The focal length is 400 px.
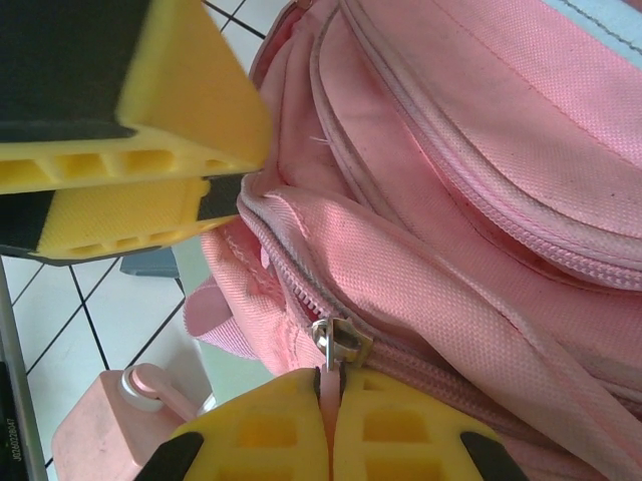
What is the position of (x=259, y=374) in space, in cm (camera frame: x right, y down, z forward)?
(-3.1, 6.6, 20.3)

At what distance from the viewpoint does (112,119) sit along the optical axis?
64 mm

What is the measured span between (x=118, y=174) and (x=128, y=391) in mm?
214

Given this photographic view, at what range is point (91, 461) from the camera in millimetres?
231

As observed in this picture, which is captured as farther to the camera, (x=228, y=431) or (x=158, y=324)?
(x=158, y=324)

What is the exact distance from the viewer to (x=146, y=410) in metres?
0.251

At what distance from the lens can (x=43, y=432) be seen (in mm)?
351

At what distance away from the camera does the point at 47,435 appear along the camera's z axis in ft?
1.137

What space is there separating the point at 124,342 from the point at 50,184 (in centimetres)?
29.3

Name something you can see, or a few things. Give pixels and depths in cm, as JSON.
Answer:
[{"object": "metal slider", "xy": [341, 339], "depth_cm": 8.4}]

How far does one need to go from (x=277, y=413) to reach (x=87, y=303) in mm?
373

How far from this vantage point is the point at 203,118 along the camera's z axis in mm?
78

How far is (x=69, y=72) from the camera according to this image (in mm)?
62

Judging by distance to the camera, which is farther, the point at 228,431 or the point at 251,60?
the point at 251,60

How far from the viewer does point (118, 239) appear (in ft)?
0.397

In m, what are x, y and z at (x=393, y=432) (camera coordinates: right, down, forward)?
(0.013, 0.033, 0.070)

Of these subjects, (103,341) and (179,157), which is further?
(103,341)
